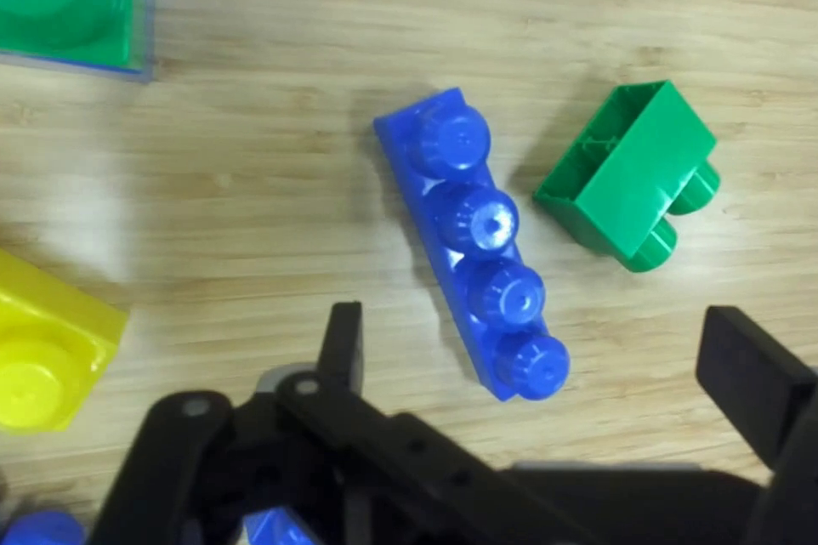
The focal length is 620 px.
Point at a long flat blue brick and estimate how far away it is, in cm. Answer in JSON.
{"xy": [482, 257], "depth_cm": 22.8}
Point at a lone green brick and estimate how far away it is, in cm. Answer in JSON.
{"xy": [637, 173], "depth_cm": 25.3}
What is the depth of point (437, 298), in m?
0.263
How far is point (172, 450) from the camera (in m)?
0.096
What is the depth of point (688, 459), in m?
0.337
